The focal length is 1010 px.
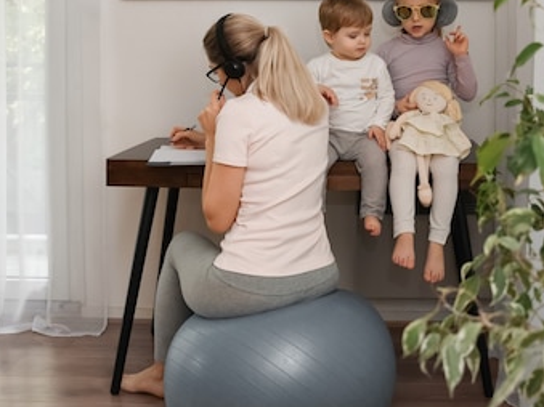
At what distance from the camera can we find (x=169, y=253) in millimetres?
2634

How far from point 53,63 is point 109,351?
943mm

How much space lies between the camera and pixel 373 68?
2940 mm

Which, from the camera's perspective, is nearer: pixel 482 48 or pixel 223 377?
pixel 223 377

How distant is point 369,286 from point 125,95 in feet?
3.47

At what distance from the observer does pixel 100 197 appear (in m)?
3.46

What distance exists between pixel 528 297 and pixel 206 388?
3.11ft

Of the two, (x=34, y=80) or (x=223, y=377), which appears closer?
(x=223, y=377)

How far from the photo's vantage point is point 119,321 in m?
3.56

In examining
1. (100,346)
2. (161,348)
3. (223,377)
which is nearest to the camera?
(223,377)

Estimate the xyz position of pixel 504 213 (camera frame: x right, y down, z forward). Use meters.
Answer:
(0.33, 0.01, 1.40)

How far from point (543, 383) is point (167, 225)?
202cm

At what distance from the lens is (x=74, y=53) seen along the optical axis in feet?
10.9

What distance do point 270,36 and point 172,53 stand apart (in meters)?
1.08

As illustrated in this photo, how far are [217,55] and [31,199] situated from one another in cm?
119

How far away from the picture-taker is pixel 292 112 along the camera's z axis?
93.0 inches

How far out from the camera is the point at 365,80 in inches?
115

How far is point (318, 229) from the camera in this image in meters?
2.45

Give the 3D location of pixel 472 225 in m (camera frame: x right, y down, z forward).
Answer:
(0.69, 0.08, 3.44)

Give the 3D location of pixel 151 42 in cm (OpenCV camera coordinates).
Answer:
(-41, -55, 345)

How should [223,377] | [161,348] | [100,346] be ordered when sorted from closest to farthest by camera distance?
[223,377] < [161,348] < [100,346]

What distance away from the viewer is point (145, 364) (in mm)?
3125

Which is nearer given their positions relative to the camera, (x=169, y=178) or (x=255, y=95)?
(x=255, y=95)
